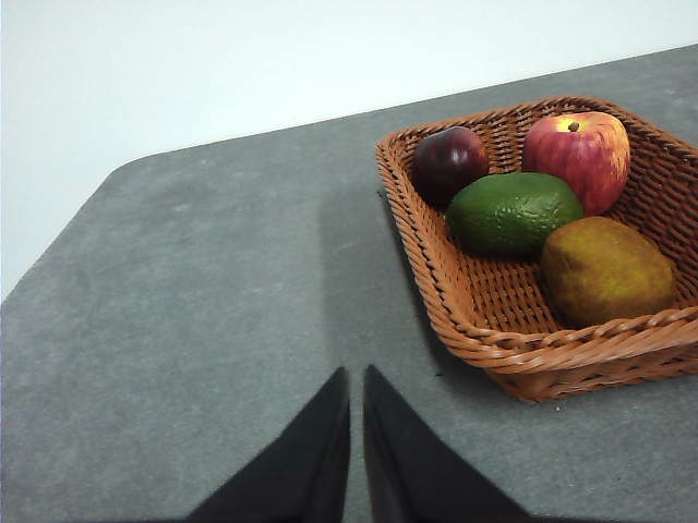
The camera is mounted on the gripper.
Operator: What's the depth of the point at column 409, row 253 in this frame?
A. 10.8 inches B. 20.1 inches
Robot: A
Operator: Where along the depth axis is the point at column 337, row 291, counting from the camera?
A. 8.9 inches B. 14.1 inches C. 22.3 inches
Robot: B
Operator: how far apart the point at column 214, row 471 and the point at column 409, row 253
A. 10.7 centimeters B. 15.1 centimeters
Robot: B
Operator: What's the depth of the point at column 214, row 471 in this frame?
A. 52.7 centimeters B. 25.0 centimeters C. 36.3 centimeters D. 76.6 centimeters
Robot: B
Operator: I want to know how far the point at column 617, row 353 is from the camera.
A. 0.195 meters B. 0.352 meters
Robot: A
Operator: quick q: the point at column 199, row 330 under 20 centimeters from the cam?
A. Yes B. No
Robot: B
